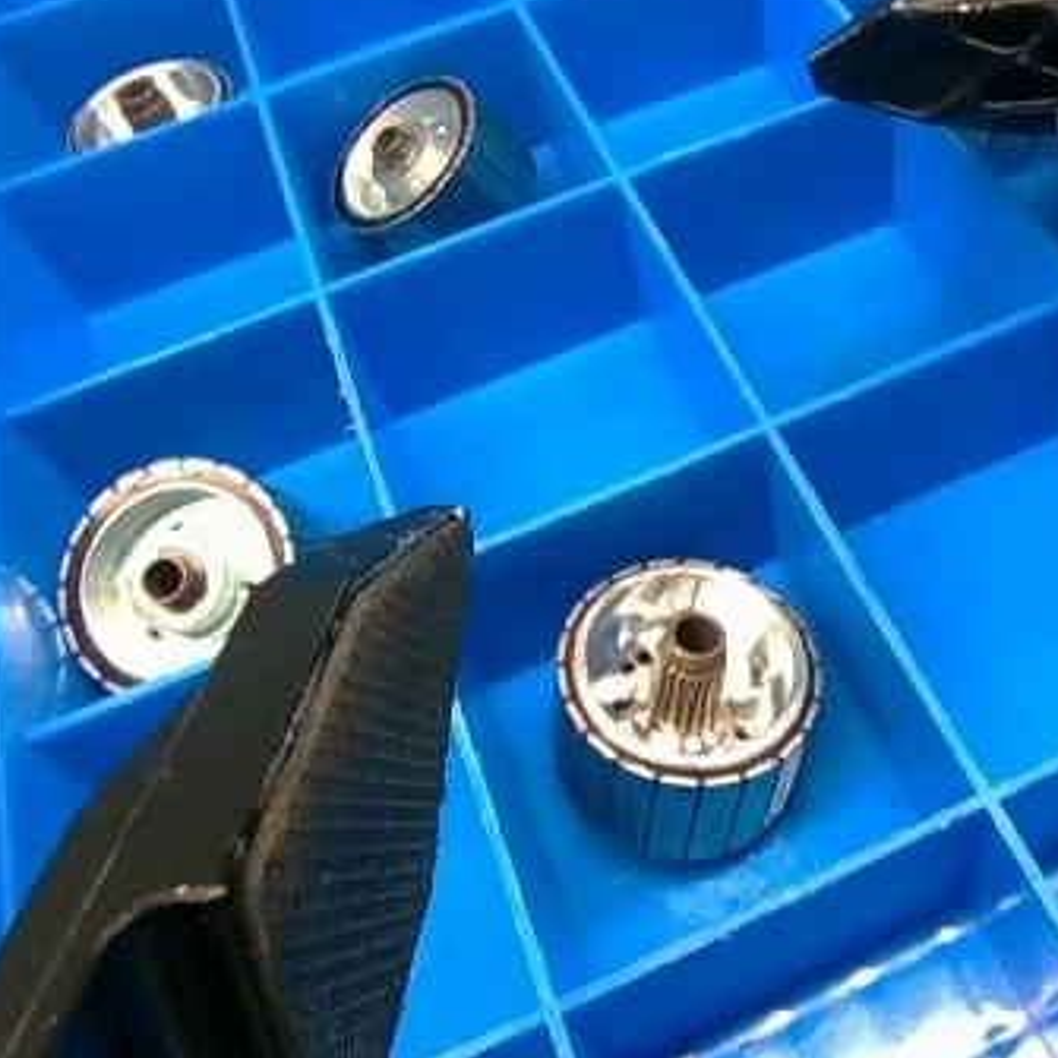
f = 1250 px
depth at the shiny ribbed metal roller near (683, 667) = 17cm
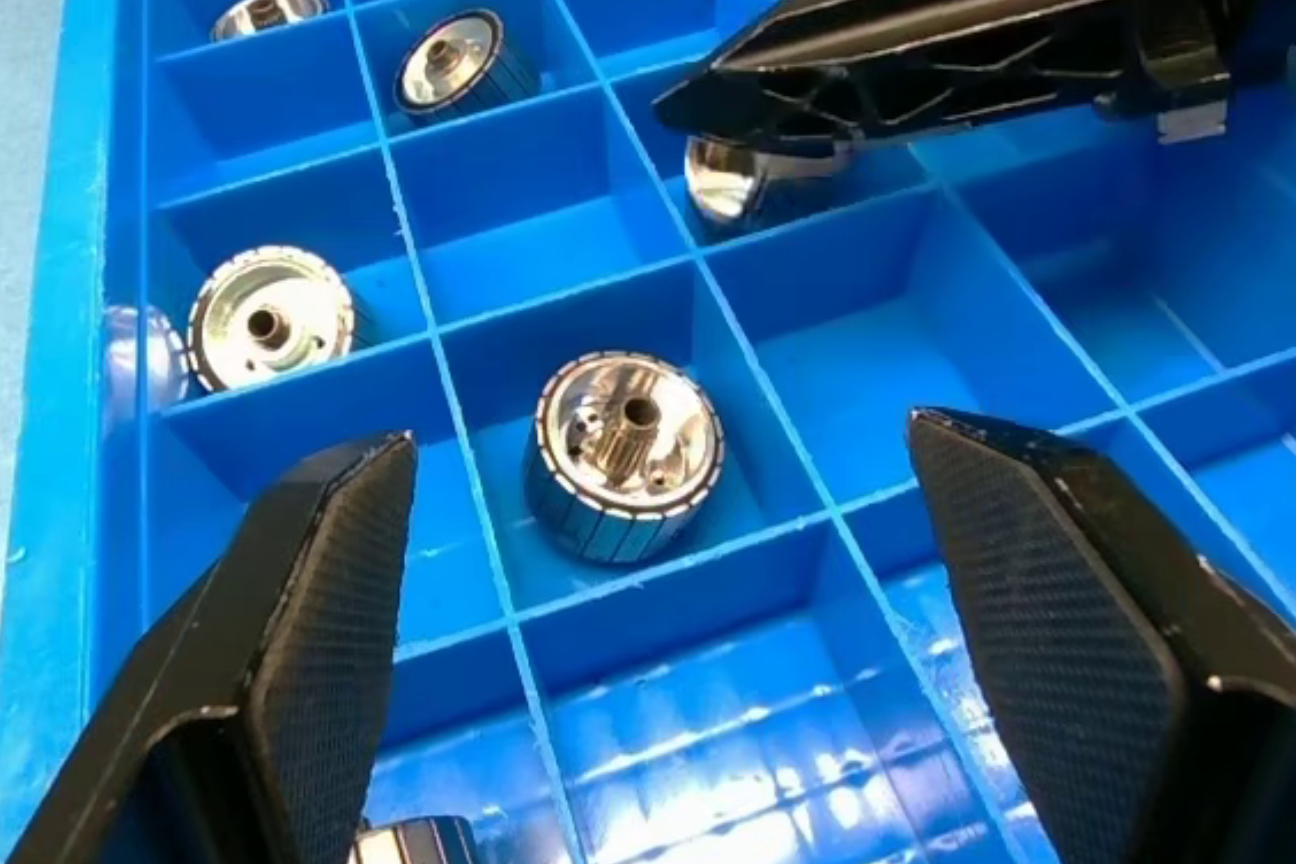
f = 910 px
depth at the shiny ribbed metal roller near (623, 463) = 17cm
